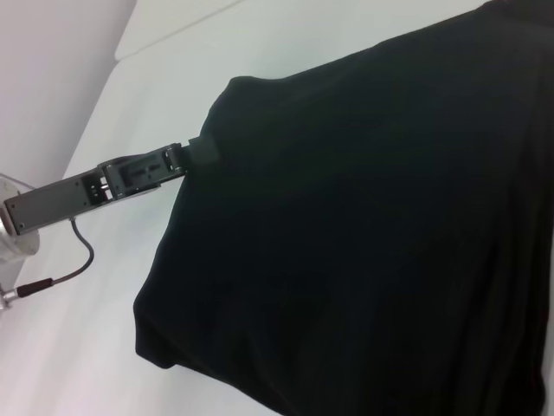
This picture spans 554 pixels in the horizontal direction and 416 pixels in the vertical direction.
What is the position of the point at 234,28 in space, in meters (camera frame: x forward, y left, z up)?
(0.528, 0.048, 0.182)

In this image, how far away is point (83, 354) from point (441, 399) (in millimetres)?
356

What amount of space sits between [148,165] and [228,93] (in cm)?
10.6

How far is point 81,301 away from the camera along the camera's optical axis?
20.92 inches

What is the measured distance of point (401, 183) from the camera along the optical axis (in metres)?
0.283

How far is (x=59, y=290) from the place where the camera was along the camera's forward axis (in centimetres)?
58.6

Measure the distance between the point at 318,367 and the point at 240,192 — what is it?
150 millimetres

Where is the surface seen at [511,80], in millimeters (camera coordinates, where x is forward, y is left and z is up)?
(260, -112, 63)

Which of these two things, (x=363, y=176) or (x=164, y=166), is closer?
(x=363, y=176)

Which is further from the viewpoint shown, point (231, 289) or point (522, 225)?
point (231, 289)

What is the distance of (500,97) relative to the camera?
260mm

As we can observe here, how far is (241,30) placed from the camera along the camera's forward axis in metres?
0.514

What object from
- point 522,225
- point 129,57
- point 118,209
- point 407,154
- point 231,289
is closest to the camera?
point 522,225

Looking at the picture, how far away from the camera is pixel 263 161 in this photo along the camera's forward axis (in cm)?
37.7

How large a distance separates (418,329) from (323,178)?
0.117 meters

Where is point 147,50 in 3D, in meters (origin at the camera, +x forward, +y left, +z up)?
(0.699, 0.178, 0.210)

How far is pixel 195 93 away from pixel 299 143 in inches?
8.62

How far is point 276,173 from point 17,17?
23.42 inches

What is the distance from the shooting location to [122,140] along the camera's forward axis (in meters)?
0.634

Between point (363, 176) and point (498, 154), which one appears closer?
point (498, 154)

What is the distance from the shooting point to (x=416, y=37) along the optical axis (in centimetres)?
31.7

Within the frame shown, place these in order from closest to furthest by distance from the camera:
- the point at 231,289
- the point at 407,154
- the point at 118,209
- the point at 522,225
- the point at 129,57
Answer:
the point at 522,225 → the point at 407,154 → the point at 231,289 → the point at 118,209 → the point at 129,57

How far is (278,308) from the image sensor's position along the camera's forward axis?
0.313 m
